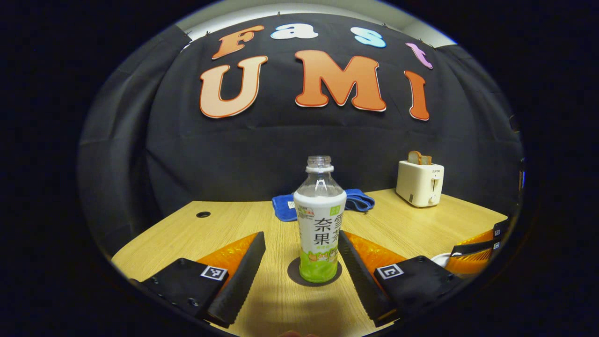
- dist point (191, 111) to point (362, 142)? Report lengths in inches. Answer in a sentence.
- Between point (191, 111) and point (362, 142), the distance is 29.2 inches.
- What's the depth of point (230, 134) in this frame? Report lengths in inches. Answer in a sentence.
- Point (230, 134) is at a depth of 20.0 inches.
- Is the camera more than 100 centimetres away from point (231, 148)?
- No.
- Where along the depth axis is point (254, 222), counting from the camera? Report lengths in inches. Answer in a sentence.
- In this image, the depth of point (254, 222) is roughly 17.5 inches.
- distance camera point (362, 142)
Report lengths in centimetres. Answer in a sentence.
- The distance from the camera to point (362, 142) is 56.1 centimetres.
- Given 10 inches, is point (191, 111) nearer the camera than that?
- No.
